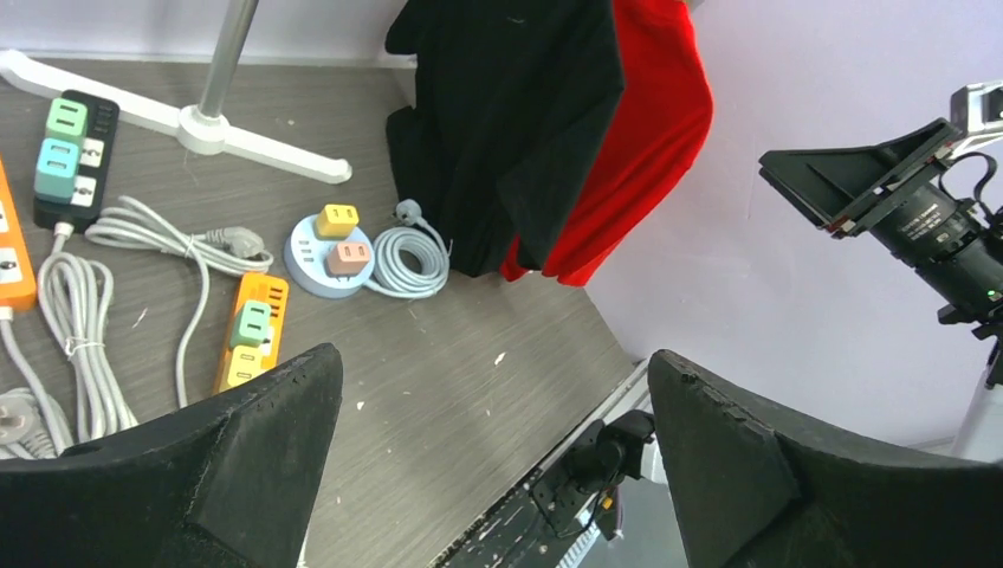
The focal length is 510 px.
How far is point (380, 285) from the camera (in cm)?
67.3
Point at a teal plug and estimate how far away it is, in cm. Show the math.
Position in the image: (60, 153)
Edge pixels: (51, 202), (61, 141)
Apparent size = sqrt((61 - 51)^2 + (202 - 141)^2) = 62 px
Real size: about 5.7 cm
Depth = focal length * real size / apparent size = 510 * 5.7 / 62 = 46.9 cm
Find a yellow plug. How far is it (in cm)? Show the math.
Position in the image: (340, 215)
Edge pixels: (316, 221), (357, 221)
Apparent size = 357 - 316 = 41 px
Real size: about 5.1 cm
Depth = focal length * real size / apparent size = 510 * 5.1 / 41 = 63.4 cm
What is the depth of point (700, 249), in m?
0.855
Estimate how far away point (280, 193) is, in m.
0.666
